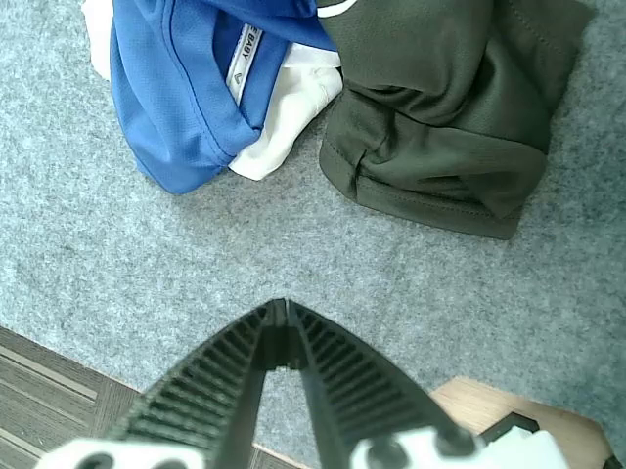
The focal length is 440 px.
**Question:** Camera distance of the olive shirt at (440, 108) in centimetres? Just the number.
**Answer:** 21.0

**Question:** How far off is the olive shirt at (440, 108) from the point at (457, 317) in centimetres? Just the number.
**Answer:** 11.1

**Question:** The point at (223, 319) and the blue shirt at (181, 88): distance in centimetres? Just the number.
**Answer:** 13.8

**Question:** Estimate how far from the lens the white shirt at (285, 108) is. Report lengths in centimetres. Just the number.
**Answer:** 23.4

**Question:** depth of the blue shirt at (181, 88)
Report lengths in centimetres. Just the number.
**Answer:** 22.1

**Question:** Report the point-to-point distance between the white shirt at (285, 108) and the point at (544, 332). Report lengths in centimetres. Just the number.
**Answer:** 17.9

